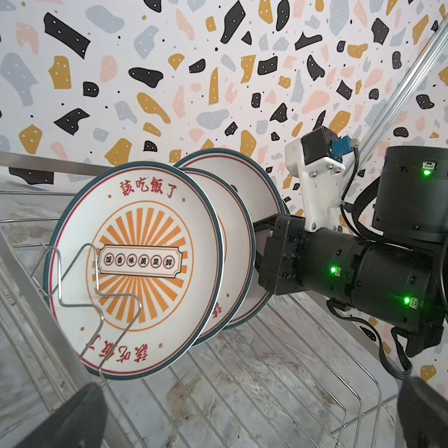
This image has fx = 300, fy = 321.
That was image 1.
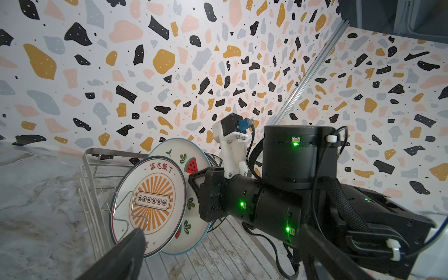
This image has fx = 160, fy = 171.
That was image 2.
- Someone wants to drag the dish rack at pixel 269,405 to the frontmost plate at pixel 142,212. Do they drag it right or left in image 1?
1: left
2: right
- 1
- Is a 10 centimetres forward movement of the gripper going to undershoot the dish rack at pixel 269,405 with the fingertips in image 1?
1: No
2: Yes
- 2
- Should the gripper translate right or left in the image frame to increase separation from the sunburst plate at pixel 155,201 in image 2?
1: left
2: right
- 2
